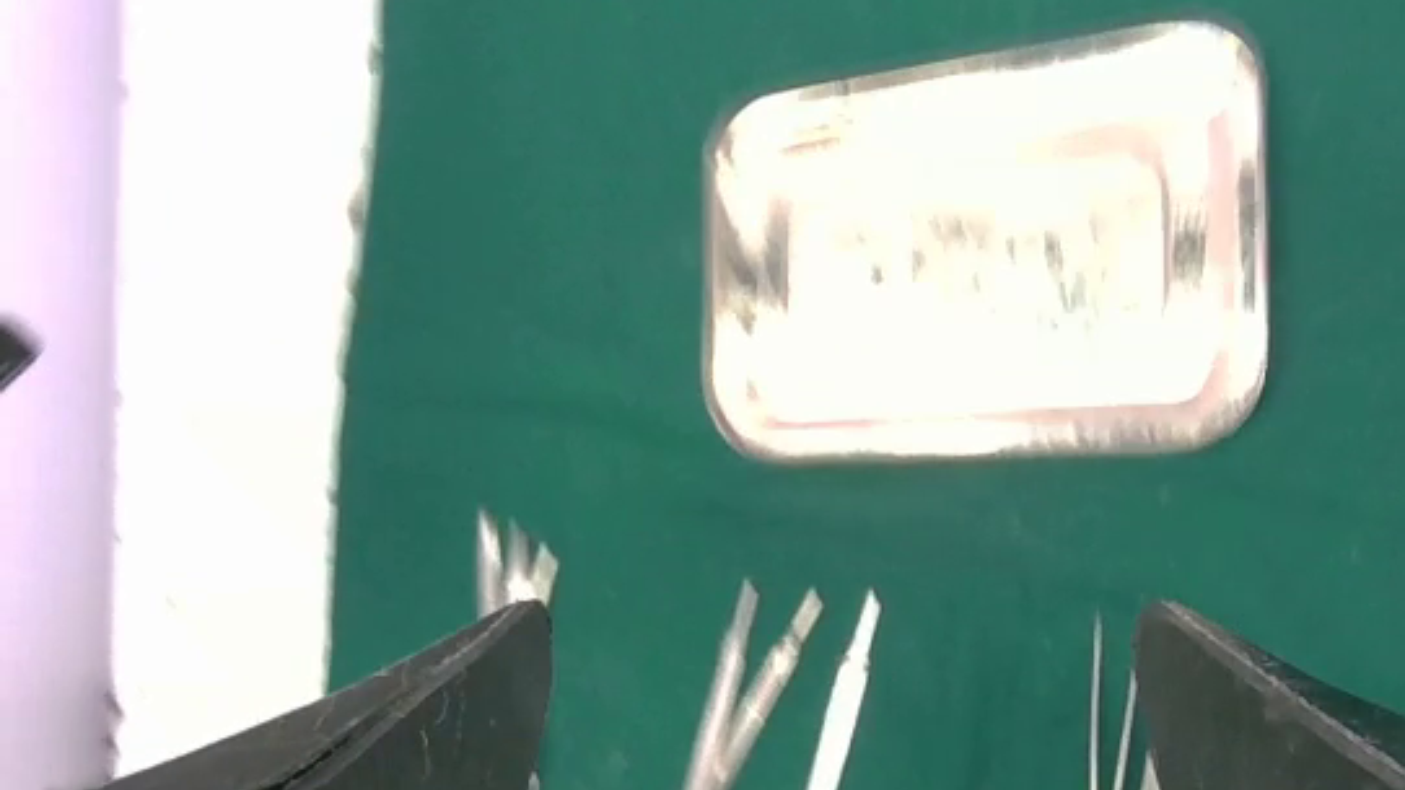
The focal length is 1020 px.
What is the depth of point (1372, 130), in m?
0.380
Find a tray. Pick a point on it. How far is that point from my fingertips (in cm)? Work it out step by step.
Where the fingertips would meet: pixel (840, 628), depth ≈ 14.9 cm
Tray: pixel (988, 239), depth ≈ 44.2 cm
Forward = object depth - fingertip depth = 44.2 - 14.9 = 29.3 cm
Right of the fingertips ≈ 6.1 cm
Down from the fingertips ≈ -13.3 cm
Straight-line distance = √(forward² + right² + down²) = √(29.3² + 6.1² + (-13.3)²) = 32.8 cm
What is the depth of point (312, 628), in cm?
62.7
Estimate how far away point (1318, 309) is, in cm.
38.7
